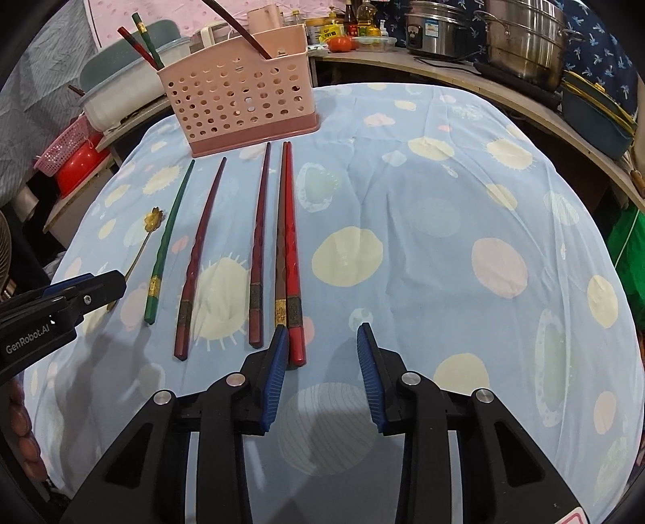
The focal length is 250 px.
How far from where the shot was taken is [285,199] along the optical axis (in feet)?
0.65

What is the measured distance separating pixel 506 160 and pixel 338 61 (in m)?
0.72

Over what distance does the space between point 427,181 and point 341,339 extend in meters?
0.15

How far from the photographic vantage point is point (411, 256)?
0.499 ft

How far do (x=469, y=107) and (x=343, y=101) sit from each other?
0.20 m

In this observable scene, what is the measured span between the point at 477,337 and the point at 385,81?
0.84m

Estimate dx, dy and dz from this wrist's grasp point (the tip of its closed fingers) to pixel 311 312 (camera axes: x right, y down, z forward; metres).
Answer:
(-0.008, -0.013, 0.011)

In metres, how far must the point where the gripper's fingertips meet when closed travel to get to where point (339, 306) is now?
0.02

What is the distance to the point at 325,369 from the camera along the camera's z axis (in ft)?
0.40

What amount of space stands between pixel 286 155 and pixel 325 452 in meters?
0.26

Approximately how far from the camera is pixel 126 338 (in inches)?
5.52

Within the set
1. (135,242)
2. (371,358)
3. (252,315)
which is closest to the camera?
(371,358)

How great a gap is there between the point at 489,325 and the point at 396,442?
83 millimetres

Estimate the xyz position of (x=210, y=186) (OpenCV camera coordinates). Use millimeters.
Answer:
(-121, -90, 235)

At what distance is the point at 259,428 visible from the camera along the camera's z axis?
0.210 ft

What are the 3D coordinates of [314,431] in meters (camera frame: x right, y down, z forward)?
(-0.005, 0.076, 0.101)

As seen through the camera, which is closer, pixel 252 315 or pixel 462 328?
pixel 462 328

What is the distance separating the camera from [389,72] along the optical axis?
559 mm

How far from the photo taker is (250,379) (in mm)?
78

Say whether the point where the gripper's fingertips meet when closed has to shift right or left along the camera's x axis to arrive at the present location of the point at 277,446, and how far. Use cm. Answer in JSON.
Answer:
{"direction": "left", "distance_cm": 2.4}

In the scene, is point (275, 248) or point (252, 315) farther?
point (275, 248)

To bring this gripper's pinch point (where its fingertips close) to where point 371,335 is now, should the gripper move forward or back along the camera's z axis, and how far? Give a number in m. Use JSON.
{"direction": "back", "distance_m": 0.024}

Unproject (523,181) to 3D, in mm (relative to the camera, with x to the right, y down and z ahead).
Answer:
(203, -91, 182)

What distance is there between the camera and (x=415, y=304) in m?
0.14

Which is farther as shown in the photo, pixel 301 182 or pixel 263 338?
pixel 301 182

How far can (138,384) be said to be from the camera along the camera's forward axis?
0.12m

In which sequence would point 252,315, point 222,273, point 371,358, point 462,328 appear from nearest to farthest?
point 371,358, point 462,328, point 252,315, point 222,273
